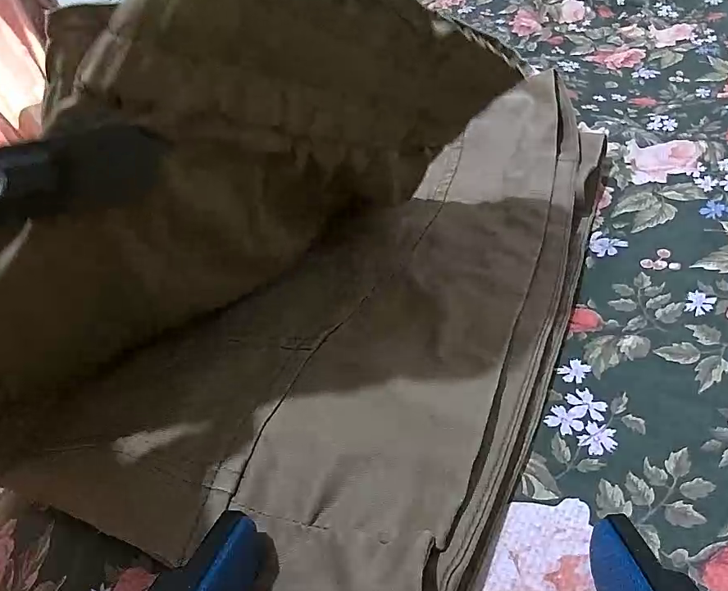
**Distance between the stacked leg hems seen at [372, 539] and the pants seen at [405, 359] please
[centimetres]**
6.1 centimeters

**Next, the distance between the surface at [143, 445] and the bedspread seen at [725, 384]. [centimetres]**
19.0 centimeters

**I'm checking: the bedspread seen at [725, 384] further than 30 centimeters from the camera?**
No

